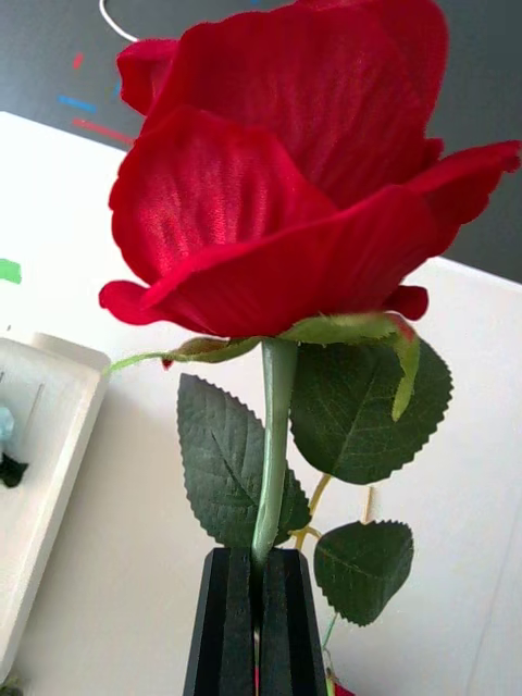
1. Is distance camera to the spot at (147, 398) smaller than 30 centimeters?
No
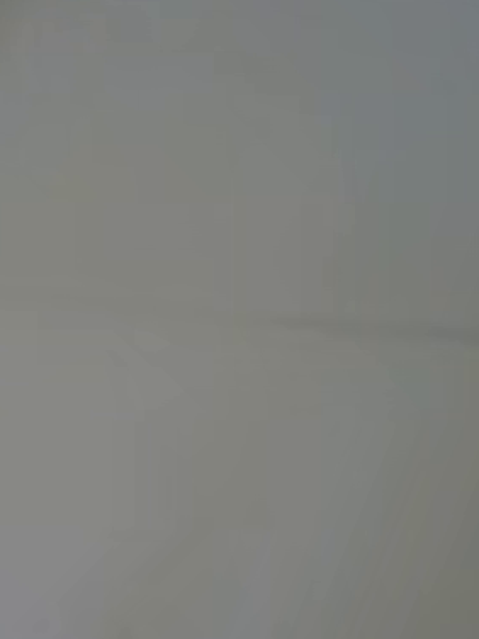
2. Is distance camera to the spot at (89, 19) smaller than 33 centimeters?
No
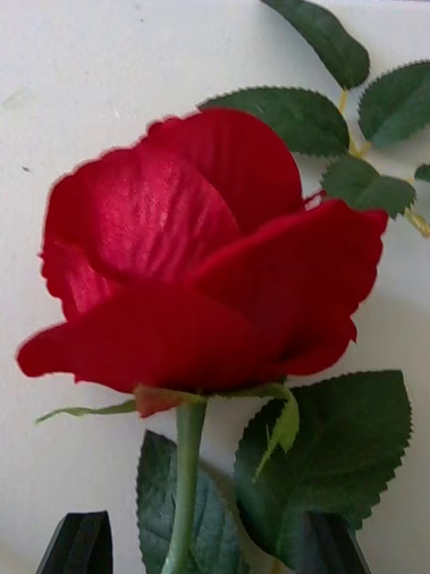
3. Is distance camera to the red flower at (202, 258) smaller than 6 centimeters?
No
